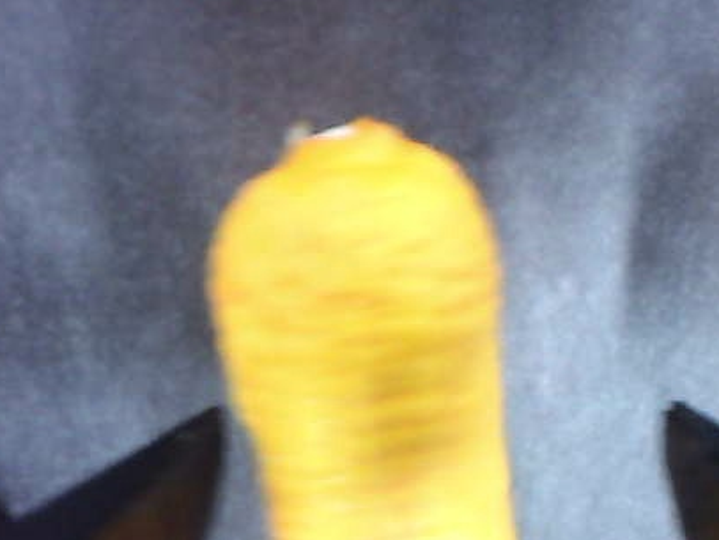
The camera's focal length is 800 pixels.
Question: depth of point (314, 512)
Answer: 122 millimeters.

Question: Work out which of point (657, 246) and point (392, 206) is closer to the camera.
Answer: Point (392, 206).

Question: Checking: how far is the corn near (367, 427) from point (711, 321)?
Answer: 84 millimeters.

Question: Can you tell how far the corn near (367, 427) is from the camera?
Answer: 118 millimeters.

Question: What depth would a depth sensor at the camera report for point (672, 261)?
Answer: 158 millimeters.

